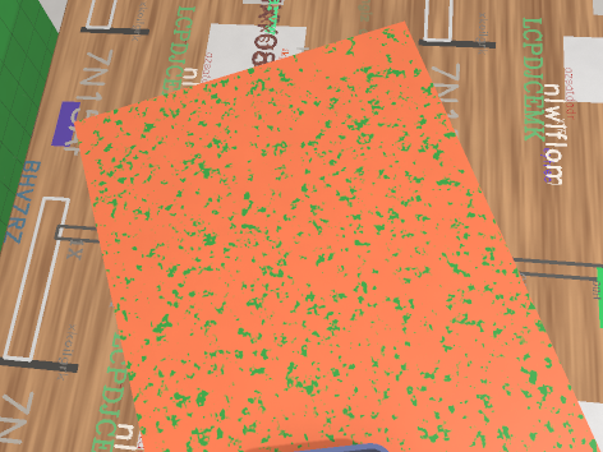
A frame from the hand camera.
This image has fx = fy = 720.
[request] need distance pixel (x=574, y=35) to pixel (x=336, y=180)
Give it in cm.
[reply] about 22.5 centimeters
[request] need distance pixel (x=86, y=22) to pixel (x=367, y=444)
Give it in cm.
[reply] about 41.8 centimeters
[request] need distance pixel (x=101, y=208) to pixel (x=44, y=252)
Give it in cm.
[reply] about 5.3 centimeters
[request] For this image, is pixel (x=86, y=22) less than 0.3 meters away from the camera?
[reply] no
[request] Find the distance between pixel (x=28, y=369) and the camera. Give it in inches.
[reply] about 19.7 inches
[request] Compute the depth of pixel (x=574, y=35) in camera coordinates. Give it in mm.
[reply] about 574 millimeters
